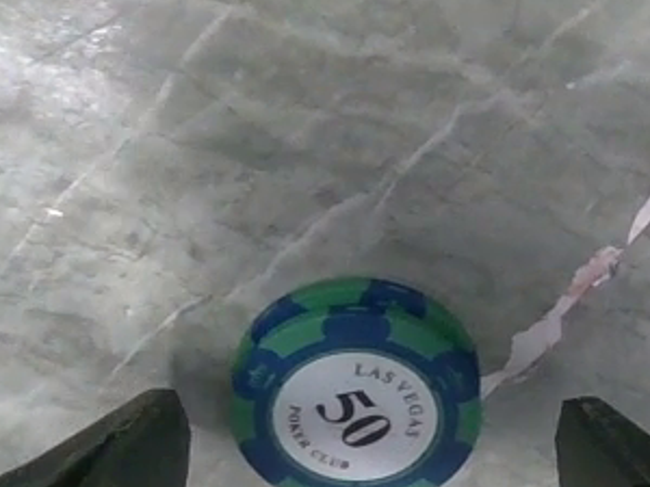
<question>From this vantage point, how far off is pixel 371,278?</question>
<answer>About 143 mm.</answer>
<question>what is distance of pixel 432,44 to the camera</question>
<answer>Roughly 126 mm.</answer>
<question>Estimate depth: pixel 341,163.</question>
<answer>134 mm, roughly.</answer>
